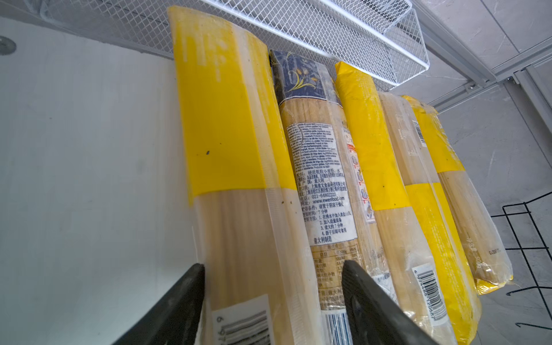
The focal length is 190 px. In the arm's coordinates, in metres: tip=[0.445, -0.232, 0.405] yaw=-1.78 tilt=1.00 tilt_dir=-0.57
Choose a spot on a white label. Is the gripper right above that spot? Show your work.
White label: pixel (319, 169)
Where the gripper would land: (274, 275)
Gap right in the image ≈ 0.046 m
Gap up in the image ≈ 0.065 m
Image right, in the arm's axes = (cos(yaw), sin(yaw)) = (cos(-1.78), sin(-1.78)) = (-0.208, -0.978)
Image up, in the arm's axes = (-sin(yaw), cos(yaw)) = (0.978, -0.208)
Move = gap right · image right + gap up · image up = 0.046 · (-0.208, -0.978) + 0.065 · (0.978, -0.208) = (0.054, -0.059) m
Target = tip + move = (0.445, -0.232) + (0.054, -0.059) = (0.499, -0.291) m
Length of the move = √(0.054² + (-0.059)²) = 0.080 m
Lined up (within 0.02 m)? 0.080 ≥ 0.02, so no
